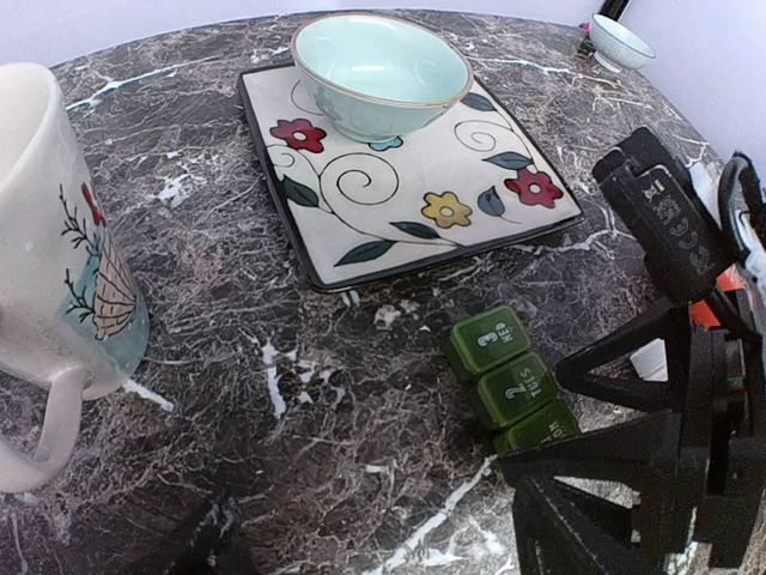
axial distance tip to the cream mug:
1.5 in
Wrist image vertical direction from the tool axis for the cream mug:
up
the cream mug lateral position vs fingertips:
4.1 in to the left
